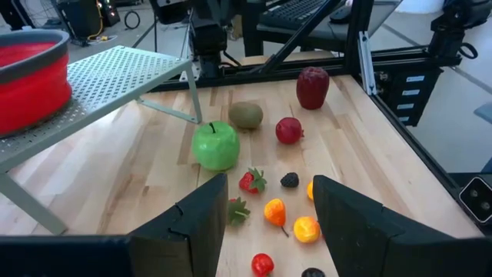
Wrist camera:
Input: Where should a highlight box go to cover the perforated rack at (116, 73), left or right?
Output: left
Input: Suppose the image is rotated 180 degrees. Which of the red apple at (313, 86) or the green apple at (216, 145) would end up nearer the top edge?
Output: the green apple
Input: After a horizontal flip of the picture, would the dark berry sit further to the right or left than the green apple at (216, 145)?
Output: left
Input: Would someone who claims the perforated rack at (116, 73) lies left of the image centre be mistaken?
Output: no
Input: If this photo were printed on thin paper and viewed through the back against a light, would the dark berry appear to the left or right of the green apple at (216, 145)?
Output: left
